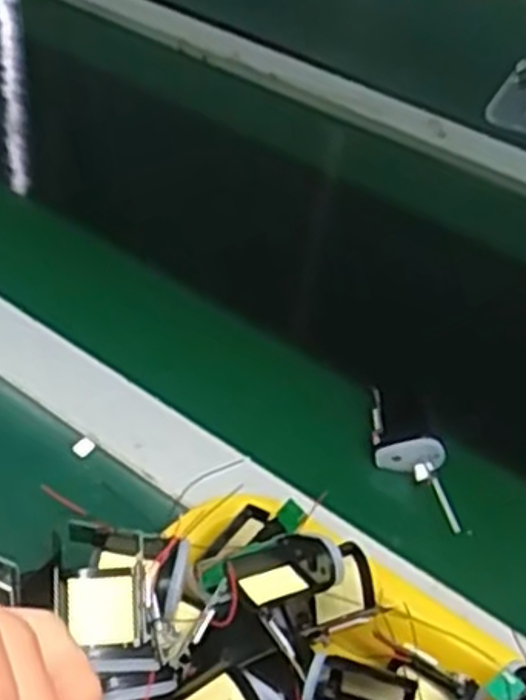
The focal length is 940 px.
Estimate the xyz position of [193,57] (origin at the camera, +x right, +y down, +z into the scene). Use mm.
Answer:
(-67, -274, 914)

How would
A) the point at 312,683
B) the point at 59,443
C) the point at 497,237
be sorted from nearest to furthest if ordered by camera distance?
1. the point at 312,683
2. the point at 59,443
3. the point at 497,237

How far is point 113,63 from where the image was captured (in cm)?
99.3

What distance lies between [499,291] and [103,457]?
1.356ft

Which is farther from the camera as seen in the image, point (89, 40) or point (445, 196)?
point (89, 40)

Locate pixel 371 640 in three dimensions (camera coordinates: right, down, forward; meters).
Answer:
(0.045, 0.121, 0.389)

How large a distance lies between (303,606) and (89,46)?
0.751 metres

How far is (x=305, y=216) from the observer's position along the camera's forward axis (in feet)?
3.088

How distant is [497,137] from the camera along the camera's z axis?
2.754 feet

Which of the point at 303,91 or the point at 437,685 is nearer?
the point at 437,685

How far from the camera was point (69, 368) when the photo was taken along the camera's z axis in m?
0.533

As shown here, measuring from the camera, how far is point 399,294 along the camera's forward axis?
0.820m

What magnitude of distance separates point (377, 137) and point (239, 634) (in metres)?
0.601

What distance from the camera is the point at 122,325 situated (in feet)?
2.029

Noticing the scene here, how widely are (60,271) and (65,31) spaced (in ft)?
1.472

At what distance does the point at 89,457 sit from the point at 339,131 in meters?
0.512

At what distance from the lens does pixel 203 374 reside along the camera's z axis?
58.2 cm

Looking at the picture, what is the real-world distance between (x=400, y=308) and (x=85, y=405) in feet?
1.258

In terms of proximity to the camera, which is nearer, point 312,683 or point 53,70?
point 312,683

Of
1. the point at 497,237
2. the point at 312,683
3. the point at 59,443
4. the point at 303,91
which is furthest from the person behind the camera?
the point at 303,91

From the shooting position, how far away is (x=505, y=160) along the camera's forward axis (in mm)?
819

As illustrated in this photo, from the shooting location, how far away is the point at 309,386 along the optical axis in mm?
551

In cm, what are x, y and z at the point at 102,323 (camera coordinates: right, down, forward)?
(-10.7, -1.7, 62.2)
